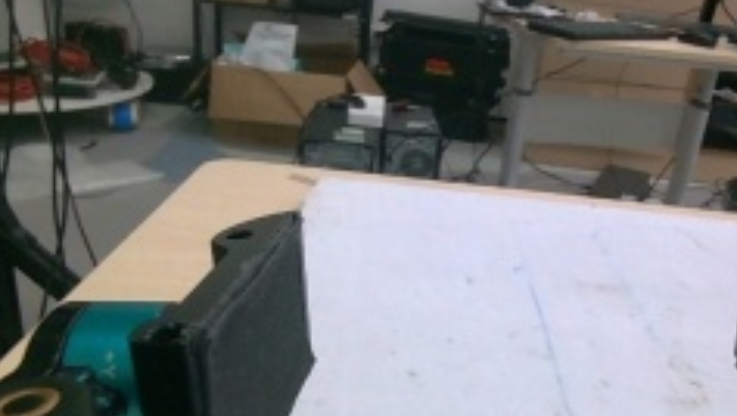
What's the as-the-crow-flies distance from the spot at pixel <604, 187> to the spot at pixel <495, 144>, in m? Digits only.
0.63
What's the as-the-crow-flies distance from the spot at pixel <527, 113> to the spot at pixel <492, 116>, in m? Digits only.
1.03
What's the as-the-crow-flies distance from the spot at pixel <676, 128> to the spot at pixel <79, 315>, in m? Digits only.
2.21
